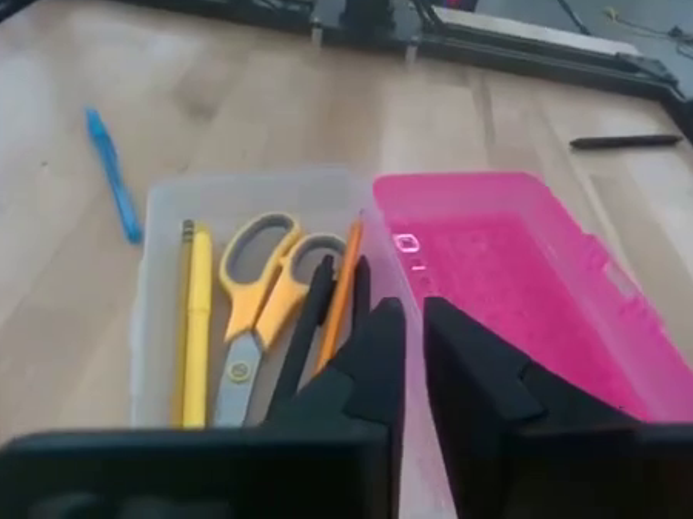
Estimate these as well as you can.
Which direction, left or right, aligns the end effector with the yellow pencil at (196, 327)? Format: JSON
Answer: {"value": "left"}
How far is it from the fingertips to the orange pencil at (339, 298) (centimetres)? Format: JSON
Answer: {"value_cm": 16.9}
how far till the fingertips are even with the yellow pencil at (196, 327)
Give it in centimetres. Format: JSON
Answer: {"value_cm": 12.2}
